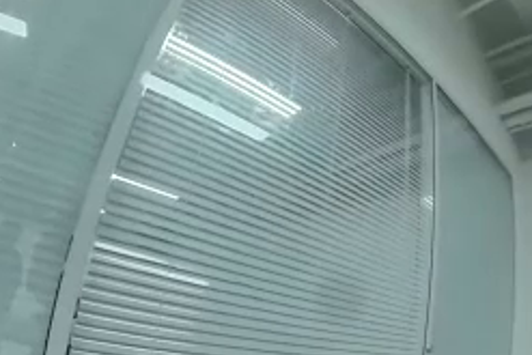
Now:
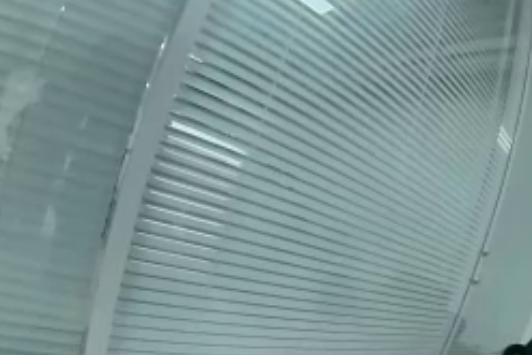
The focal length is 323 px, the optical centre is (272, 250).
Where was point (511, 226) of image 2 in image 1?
[454, 315]
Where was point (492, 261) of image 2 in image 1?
[440, 354]
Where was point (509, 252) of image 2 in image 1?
[459, 339]
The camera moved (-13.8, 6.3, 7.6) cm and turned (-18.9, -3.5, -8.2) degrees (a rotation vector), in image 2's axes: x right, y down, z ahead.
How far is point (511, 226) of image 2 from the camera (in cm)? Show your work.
Same point in image 1: (454, 315)
Lens distortion: too large to triangulate
Depth by eye ~ 103.3 cm
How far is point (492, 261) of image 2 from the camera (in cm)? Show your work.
Same point in image 1: (440, 354)
Lens distortion: too large to triangulate
Depth by eye ~ 100.3 cm
